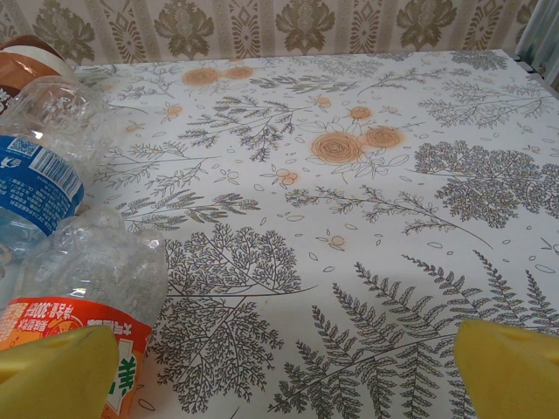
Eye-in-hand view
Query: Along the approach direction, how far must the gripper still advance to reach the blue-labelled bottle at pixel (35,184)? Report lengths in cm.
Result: 10.1 cm
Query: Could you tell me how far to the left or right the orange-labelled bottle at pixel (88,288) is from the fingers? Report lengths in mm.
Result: left 76 mm
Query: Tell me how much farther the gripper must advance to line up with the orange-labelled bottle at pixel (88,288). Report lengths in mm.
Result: 36 mm
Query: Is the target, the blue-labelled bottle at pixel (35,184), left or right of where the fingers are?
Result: left
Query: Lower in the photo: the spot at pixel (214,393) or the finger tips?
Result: the spot at pixel (214,393)
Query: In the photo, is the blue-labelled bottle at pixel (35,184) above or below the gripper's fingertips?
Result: above
